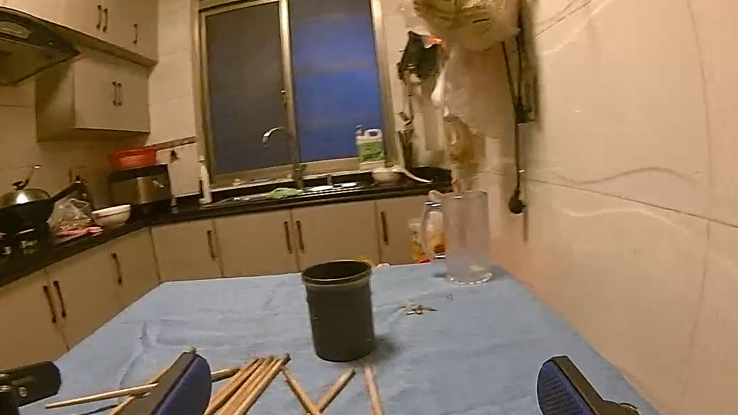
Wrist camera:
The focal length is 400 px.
Query: Which 3D move takes the wooden chopstick @ <334, 390> to the dark cup @ <337, 287>, stated as camera left/right, up/down and forward/back distances?
A) 0.1 cm to the right, then 9.8 cm up, then 4.7 cm forward
B) 0.1 cm to the right, then 9.8 cm down, then 4.7 cm forward
Result: A) 0.1 cm to the right, then 9.8 cm up, then 4.7 cm forward
Query: The dark cup wider than 3.4 cm?
A) Yes
B) No
Result: A) Yes
